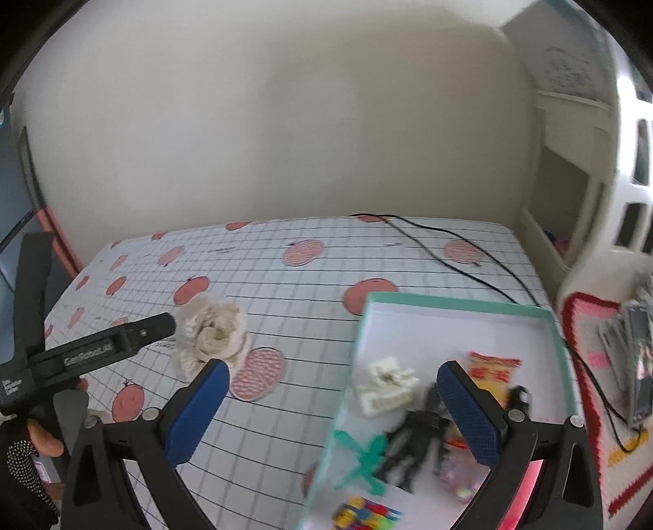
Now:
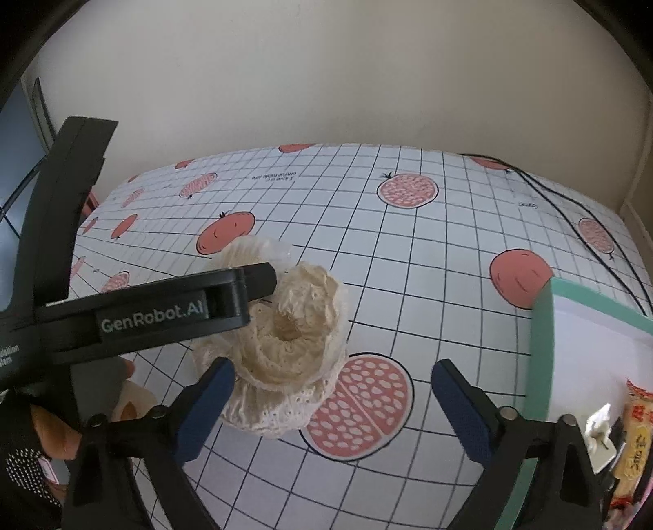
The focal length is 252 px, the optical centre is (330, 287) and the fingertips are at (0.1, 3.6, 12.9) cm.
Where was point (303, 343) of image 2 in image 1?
[225, 339]
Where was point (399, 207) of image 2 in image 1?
[293, 265]
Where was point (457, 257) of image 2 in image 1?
[323, 292]
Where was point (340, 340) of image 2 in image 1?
[239, 336]
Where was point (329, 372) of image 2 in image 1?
[236, 354]
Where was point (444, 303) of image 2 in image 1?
[308, 319]
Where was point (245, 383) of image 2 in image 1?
[200, 364]
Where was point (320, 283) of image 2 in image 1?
[232, 310]
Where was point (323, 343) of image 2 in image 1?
[229, 337]
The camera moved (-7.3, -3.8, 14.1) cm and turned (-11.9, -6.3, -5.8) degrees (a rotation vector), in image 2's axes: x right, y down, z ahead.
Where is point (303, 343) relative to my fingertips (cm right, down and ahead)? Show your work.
In image 1: (225, 339)
Lens distortion: small
Corrected for the turn = (225, 339) rotated by (11.9, 6.3, 5.8) degrees = (256, 276)
Shift in y = 276 - 343 = -67 px
Pixels from centre = 276 - 287 = -11 px
Depth = (focal length * move down - pixels from centre * move ahead) / shift = (252 * (-3.8) - (-11) * 14.1) / (-67) = (-957.6 - (-155.1)) / (-67) = -802.5 / (-67) = 12.0 cm
Right of the camera = (x - centre x) * depth / focal length = (303 - 330) * 12.0 / 252 = -1.3 cm
Down from the camera = (y - centre y) * depth / focal length = (343 - 287) * 12.0 / 252 = 2.7 cm
From the fingertips = (right, down, depth) - fingertips = (-1.3, 2.7, 12.0) - (0.1, 3.6, 12.9) = (-1.4, -0.9, -0.9) cm
Is that point where the fingertips would close? maybe
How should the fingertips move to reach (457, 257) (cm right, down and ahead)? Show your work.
In image 1: (323, 292)
Lens distortion: too large to triangulate
Estimated depth ~ 18.2 cm
Right of the camera ~ 10.1 cm
Down from the camera ~ -2.4 cm
From the fingertips = (right, down, depth) - fingertips = (10.1, -2.4, 18.2) - (0.1, 3.6, 12.9) = (10.0, -6.0, 5.3) cm
Is that point where the fingertips would close? no
